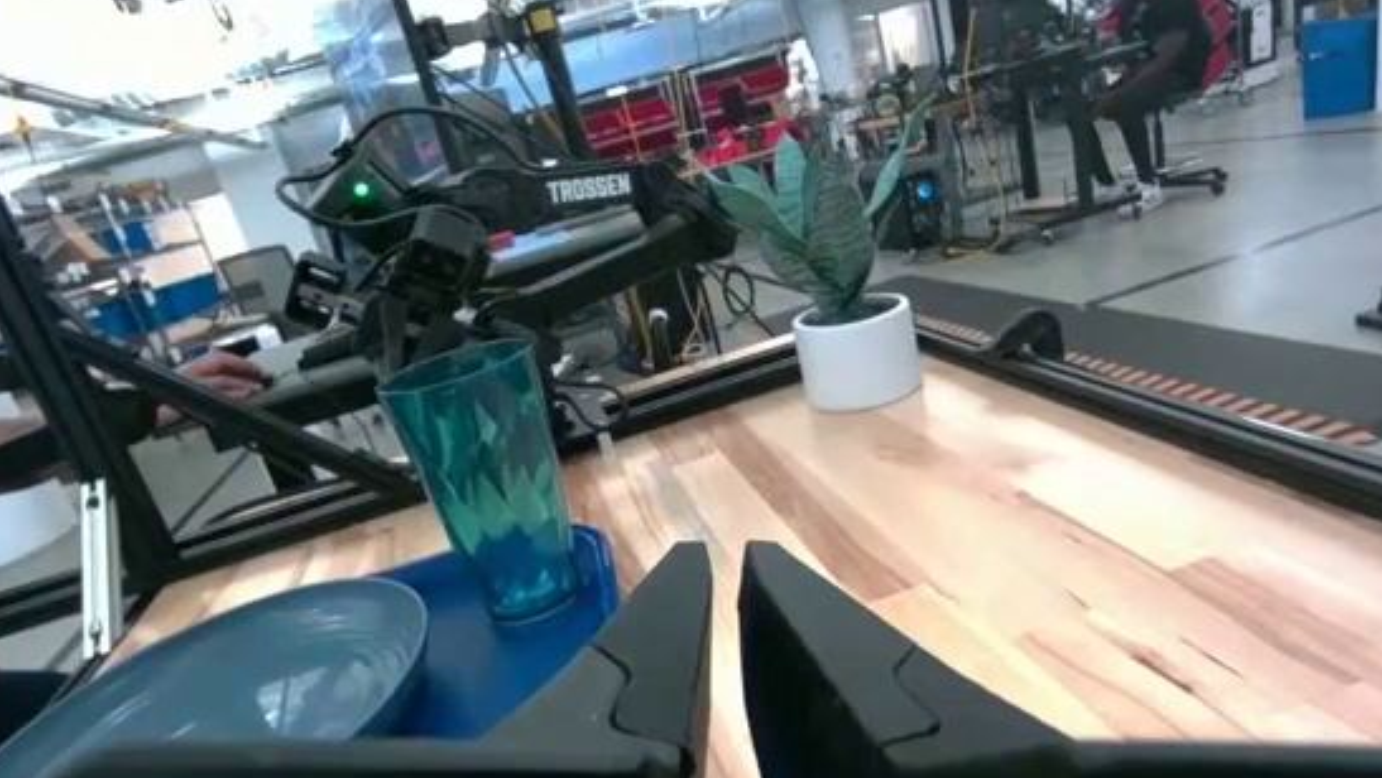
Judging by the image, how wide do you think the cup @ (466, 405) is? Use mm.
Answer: 75 millimeters.
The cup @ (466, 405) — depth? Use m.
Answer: 0.438 meters.
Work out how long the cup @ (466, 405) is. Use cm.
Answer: 16.7 centimeters.
